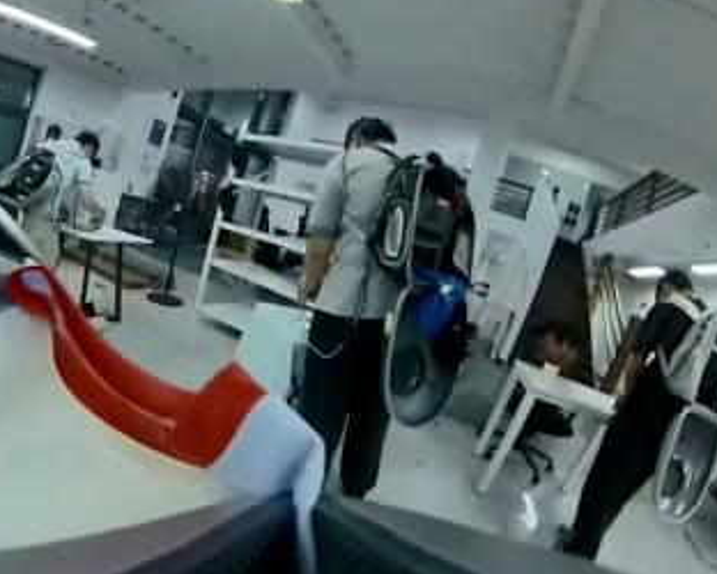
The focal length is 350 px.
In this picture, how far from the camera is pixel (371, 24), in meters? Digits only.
2.476
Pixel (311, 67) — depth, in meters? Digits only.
3.295
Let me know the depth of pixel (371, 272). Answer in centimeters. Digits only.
117.8
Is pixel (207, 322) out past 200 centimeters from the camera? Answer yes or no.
Yes.
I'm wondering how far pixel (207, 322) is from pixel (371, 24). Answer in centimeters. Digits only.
307.8
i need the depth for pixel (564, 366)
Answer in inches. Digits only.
80.4
